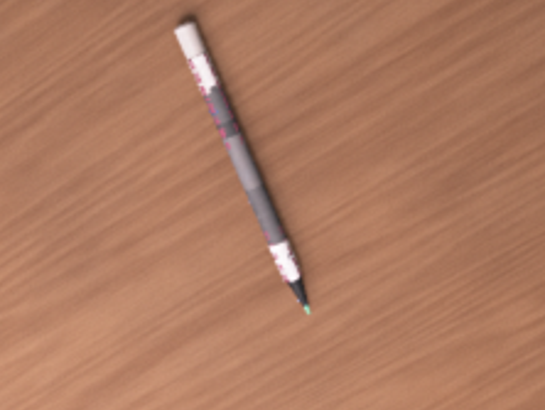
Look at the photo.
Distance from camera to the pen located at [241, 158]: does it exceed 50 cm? no
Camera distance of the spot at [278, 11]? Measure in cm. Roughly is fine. about 31 cm
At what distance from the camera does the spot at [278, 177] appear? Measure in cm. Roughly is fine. about 33 cm
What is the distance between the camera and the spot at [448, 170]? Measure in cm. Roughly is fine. about 33 cm
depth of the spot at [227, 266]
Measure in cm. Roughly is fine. about 34 cm
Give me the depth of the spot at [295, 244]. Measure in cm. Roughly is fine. about 34 cm
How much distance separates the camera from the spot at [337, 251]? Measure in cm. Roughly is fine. about 34 cm
